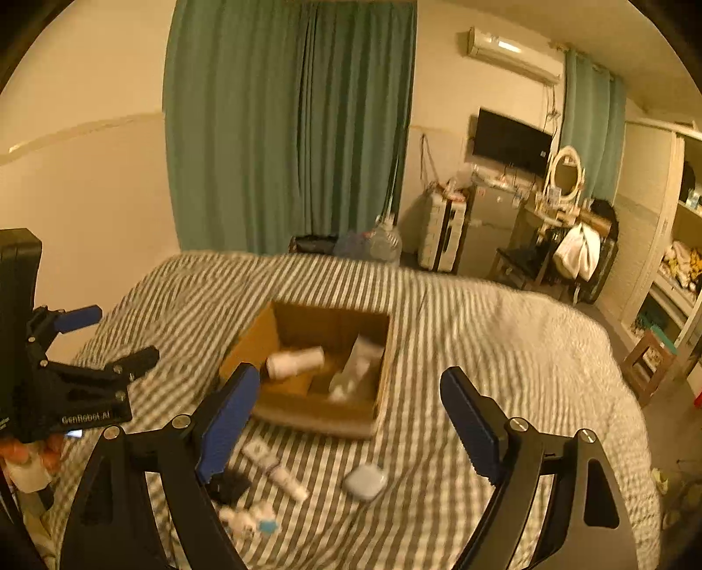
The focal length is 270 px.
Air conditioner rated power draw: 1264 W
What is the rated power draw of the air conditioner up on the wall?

The air conditioner's rated power draw is 1264 W.

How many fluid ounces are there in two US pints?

Two US pints equal 32 US fluid ounces.

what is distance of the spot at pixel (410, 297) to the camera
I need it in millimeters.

Approx. 631 millimeters.

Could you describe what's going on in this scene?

Black robotic gripper parts reach in over a bed with a striped cover, where an open cardboard box holds a few pale items and several small objects lie nearby. Behind the bed are long green curtains, a wall-mounted screen, an air conditioner and a small fridge. On the right there is a cluttered table with a mirror, along with open shelves.

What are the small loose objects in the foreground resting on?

A striped bed cover

